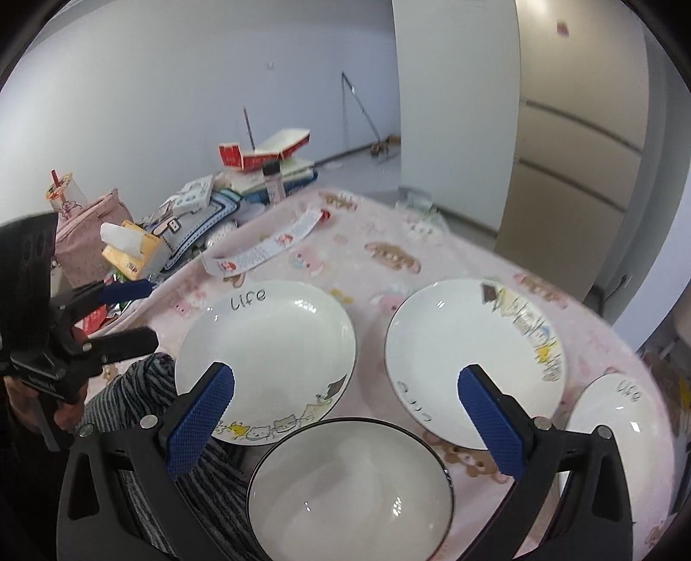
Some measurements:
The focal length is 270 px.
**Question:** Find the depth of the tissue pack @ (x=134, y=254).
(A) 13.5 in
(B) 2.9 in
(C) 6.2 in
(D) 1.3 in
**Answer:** A

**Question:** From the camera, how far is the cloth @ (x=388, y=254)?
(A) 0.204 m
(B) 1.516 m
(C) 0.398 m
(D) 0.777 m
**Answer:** C

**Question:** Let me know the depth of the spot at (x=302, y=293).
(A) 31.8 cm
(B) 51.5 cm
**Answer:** A

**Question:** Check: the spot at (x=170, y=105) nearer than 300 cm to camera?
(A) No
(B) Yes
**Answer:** B

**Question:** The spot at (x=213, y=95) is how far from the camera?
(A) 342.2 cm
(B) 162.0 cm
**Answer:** B

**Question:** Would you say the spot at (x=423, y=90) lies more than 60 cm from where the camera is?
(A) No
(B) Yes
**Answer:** B

